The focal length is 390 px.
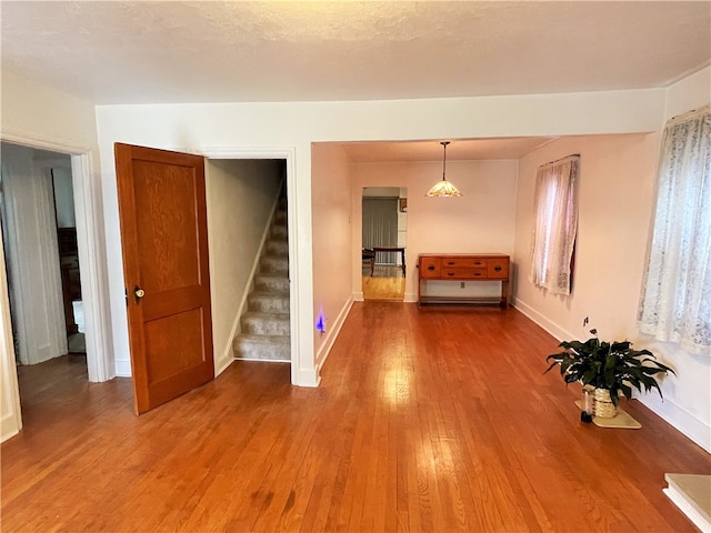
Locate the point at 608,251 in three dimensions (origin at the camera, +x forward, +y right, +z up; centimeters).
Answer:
(347, 227, 13)

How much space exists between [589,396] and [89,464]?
3253 mm

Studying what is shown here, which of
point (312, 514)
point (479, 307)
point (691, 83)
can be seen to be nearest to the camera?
point (312, 514)

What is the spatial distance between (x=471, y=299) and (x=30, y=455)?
5.73m

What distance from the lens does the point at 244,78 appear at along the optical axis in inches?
98.8

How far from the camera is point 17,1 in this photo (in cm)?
162

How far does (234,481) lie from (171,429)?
2.61ft

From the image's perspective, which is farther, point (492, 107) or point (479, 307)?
point (479, 307)

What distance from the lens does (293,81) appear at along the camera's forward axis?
2572mm

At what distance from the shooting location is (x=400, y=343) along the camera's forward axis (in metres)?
4.43

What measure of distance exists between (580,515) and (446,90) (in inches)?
104

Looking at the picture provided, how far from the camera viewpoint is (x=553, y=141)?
4766 millimetres

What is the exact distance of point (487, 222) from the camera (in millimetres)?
6473

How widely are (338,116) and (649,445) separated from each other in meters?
3.08

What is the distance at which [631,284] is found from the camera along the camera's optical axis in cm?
309

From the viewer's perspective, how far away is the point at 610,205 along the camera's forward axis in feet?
11.3

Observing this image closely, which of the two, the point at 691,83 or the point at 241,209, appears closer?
the point at 691,83

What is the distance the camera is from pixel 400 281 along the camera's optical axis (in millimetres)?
8875

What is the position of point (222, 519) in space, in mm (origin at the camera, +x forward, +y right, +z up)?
(1837, -631, -1201)

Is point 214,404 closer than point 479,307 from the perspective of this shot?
Yes

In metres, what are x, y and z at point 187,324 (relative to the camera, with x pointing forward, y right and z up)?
(3.16, -1.37, -0.48)

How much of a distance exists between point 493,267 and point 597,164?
2.50 meters

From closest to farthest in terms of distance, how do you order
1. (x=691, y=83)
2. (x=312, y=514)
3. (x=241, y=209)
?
(x=312, y=514) < (x=691, y=83) < (x=241, y=209)
